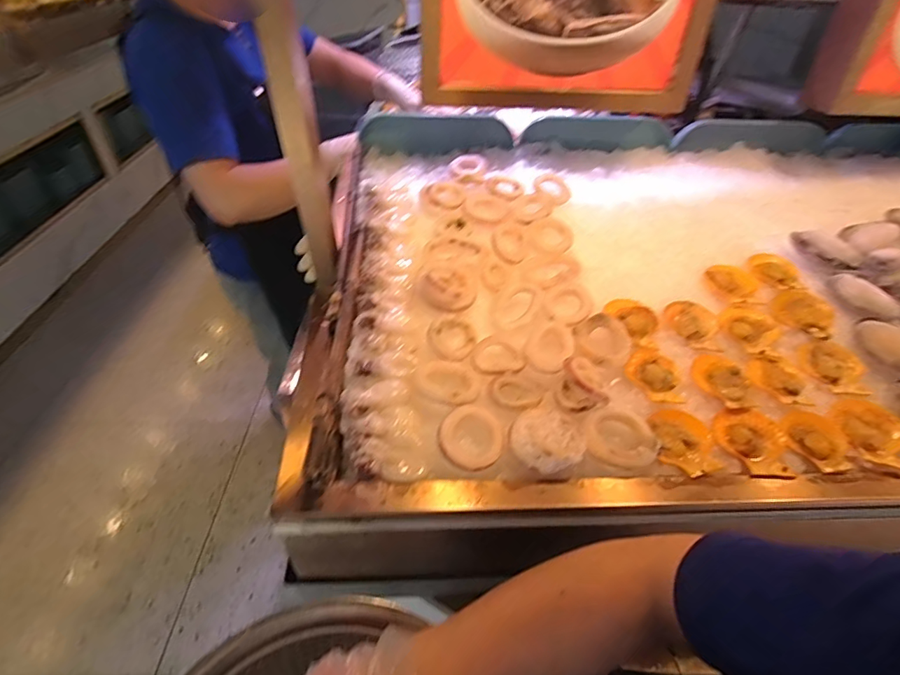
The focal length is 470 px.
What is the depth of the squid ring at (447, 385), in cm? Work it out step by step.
Edge pixels: (414, 378), (481, 387)
Actual size ≈ 6.8 cm
Size in pixels = √((481 − 414)² + (387 − 378)²) = 68 px
Depth = focal length × actual size ÷ size in pixels = 470 × 6.8 ÷ 68 = 47.0 cm
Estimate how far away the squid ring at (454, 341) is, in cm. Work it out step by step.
Edge pixels: (427, 338), (476, 338)
Actual size ≈ 5.3 cm
Size in pixels = 476 − 427 = 49 px
Depth = focal length × actual size ÷ size in pixels = 470 × 5.3 ÷ 49 = 50.8 cm
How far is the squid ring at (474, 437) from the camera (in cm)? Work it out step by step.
Edge pixels: (471, 404), (471, 471)
Actual size ≈ 6.2 cm
Size in pixels = 471 − 404 = 67 px
Depth = focal length × actual size ÷ size in pixels = 470 × 6.2 ÷ 67 = 43.5 cm
